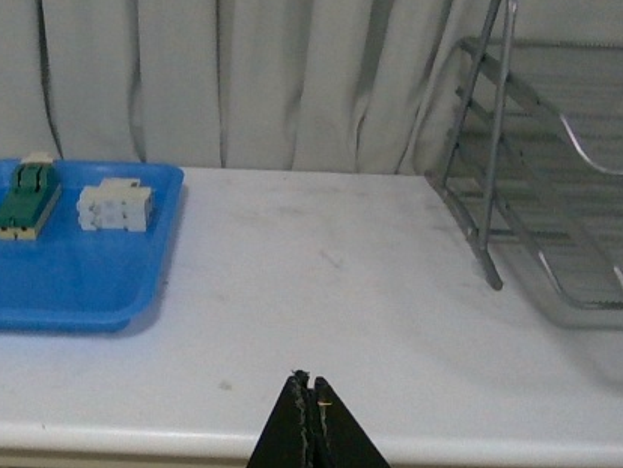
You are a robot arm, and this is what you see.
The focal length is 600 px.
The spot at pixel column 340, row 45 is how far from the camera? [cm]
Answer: about 72.5 cm
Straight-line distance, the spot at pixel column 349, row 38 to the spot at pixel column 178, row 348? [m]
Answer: about 0.427 m
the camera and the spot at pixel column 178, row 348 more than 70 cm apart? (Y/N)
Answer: N
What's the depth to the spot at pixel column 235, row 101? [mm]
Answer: about 761 mm
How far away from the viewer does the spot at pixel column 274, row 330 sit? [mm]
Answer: about 530 mm
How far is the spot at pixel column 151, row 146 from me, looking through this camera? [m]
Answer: about 0.791 m
